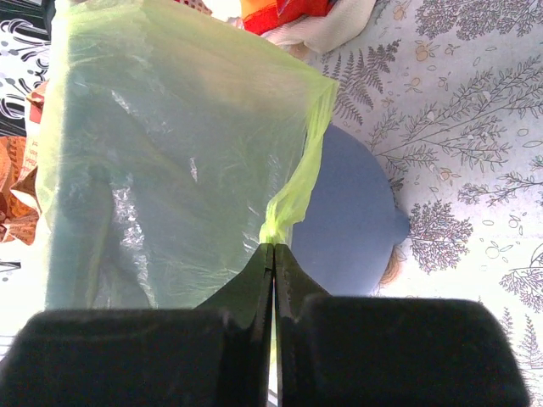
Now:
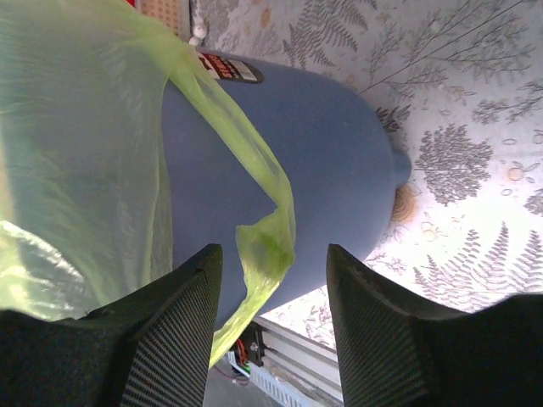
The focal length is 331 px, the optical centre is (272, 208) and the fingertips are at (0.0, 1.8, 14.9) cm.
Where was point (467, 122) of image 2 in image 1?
[453, 200]
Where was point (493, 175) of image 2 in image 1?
[472, 250]
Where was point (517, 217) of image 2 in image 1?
[491, 293]
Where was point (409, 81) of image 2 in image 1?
[404, 158]
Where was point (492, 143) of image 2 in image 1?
[473, 222]
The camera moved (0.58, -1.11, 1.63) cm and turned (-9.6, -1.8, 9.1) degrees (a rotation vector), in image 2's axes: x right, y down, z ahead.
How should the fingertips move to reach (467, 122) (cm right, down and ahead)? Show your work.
In image 1: (453, 200)
Lens distortion: small, but the shift is too small to rely on once the turn is undone
Depth by eye ≈ 24.4 cm
Right of the camera ≈ 14.6 cm
Down from the camera ≈ -6.4 cm
Offset = (right, down, depth) - fingertips = (14.6, -6.4, 24.4) - (0.0, 1.8, 14.9) = (14.6, -8.2, 9.5) cm
Between the fingers? no
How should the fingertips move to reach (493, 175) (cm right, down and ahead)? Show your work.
In image 1: (472, 250)
Lens distortion: small, but the shift is too small to rely on once the turn is undone
Depth by eye ≈ 23.5 cm
Right of the camera ≈ 15.9 cm
Down from the camera ≈ -2.4 cm
Offset = (right, down, depth) - fingertips = (15.9, -2.4, 23.5) - (0.0, 1.8, 14.9) = (15.9, -4.2, 8.6) cm
Between the fingers? no
